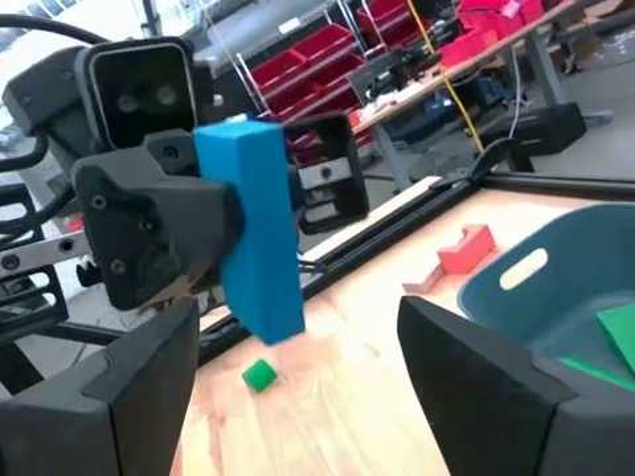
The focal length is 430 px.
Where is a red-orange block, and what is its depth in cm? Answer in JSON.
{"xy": [461, 257], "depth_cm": 46.8}
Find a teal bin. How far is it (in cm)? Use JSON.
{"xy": [607, 243], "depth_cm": 31.8}
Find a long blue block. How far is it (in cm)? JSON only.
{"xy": [241, 147], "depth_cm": 10.3}
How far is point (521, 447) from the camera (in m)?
0.064
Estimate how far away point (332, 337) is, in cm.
50.5
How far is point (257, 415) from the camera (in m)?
0.449
